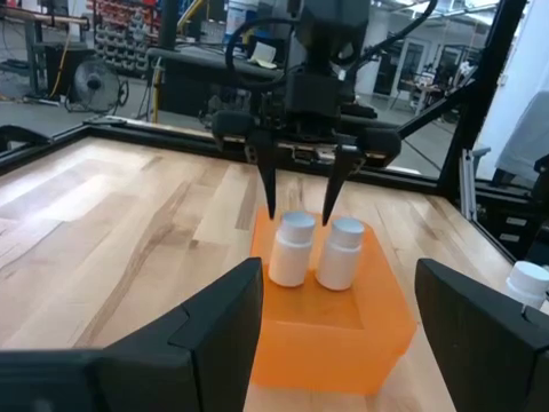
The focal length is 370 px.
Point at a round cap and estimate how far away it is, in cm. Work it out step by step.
Location: (295, 232)
Edges: (280, 223), (312, 230)
Size in the image = sqrt((312 - 280)**2 + (230 - 223)**2) = 33 px
True size ~ 3.3 cm
Distance from the camera = focal length * true size / size in the image = 370 * 3.3 / 33 = 37.0 cm
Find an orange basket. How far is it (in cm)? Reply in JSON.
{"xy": [335, 333], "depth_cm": 24.3}
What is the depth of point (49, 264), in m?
0.348
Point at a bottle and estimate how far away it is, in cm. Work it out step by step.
Location: (341, 250)
Edges: (332, 288), (349, 217)
Size in the image = sqrt((349 - 332)**2 + (288 - 217)**2) = 73 px
True size ~ 7.9 cm
Distance from the camera = focal length * true size / size in the image = 370 * 7.9 / 73 = 40.0 cm
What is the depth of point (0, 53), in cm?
353.0
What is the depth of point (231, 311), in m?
0.074
